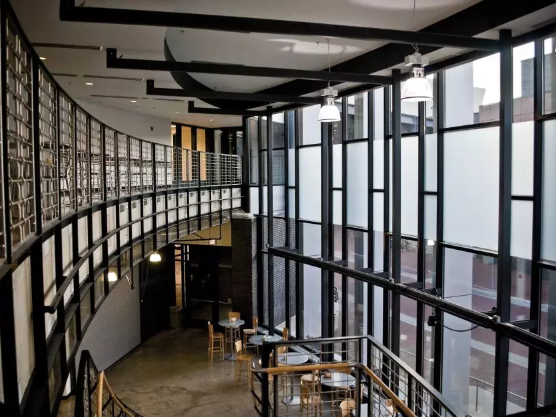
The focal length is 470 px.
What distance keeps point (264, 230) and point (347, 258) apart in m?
3.22

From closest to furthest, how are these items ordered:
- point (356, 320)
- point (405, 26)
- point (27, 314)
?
point (27, 314)
point (405, 26)
point (356, 320)

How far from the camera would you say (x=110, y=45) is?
561 centimetres

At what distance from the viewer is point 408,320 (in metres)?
7.27

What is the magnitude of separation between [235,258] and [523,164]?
759 centimetres

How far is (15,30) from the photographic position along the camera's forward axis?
2.00 metres

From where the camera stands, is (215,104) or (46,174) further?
(215,104)

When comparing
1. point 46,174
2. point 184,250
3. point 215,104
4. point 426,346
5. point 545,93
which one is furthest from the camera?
point 184,250

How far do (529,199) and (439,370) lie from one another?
9.22ft

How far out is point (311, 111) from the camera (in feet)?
32.0

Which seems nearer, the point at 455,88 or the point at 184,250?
the point at 455,88

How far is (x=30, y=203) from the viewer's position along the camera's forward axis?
8.33 ft

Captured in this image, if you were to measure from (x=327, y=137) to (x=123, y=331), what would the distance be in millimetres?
6374

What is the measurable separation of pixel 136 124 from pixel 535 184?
957cm

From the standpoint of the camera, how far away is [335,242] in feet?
29.5

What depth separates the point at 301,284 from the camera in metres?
10.2

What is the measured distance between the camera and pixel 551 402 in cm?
500

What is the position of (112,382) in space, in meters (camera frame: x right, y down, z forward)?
(-3.34, 3.51, 9.52)

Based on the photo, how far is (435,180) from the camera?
263 inches

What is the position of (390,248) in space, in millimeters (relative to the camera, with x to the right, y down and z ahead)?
(1834, 646, 7659)

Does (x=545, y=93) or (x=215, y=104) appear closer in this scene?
(x=545, y=93)

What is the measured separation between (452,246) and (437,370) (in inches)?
70.6

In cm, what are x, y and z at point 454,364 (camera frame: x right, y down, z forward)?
(242, 214, 645)
